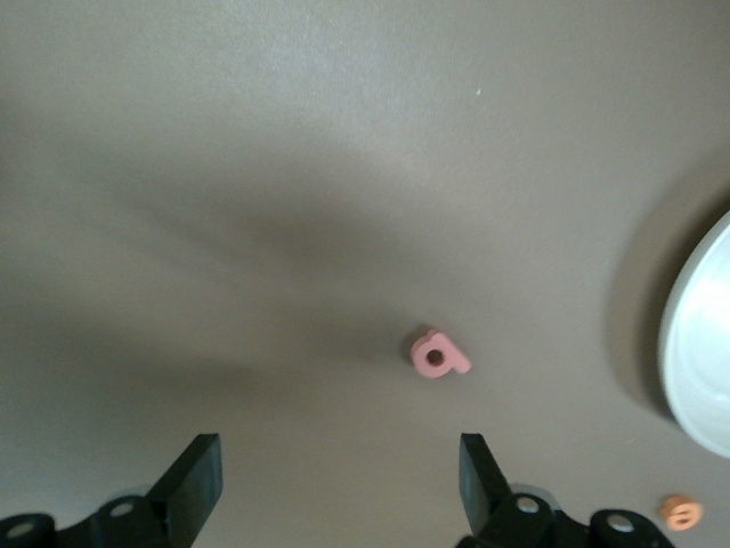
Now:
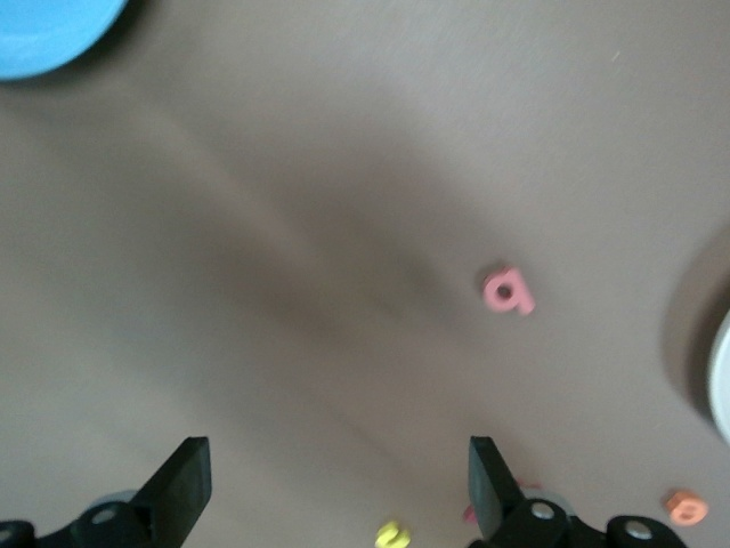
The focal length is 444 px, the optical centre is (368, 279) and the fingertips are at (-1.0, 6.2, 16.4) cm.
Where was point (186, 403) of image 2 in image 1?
out of view
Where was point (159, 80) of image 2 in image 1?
out of view
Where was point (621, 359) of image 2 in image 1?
[574, 387]
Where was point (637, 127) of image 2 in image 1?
[520, 157]
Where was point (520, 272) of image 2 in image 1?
[446, 335]
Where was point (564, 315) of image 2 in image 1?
[504, 362]
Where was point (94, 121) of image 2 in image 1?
out of view
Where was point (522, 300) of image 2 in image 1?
[457, 361]
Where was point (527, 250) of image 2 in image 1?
[447, 308]
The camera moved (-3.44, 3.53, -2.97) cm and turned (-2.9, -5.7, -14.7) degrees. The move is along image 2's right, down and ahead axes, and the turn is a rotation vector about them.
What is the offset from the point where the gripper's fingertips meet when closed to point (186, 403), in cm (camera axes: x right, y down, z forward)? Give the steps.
In image 1: out of view, so can't triangulate
Depth ≈ 33.8 cm
Right of the camera ≈ -14.0 cm
Down from the camera ≈ 9.6 cm
From the fingertips = (right, down, depth) - fingertips = (-14.0, 9.6, 33.8) - (-1.0, 6.2, 16.4) = (-13.0, 3.4, 17.4) cm
Would closing now pinch that exact spot? no
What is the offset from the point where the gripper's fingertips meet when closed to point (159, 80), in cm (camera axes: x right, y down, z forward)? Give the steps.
In image 1: out of view, so can't triangulate
Depth ≈ 24.9 cm
Right of the camera ≈ -11.9 cm
Down from the camera ≈ -11.3 cm
From the fingertips = (right, down, depth) - fingertips = (-11.9, -11.3, 24.9) - (-1.0, 6.2, 16.4) = (-10.9, -17.5, 8.5) cm
Would closing now pinch that exact spot? no
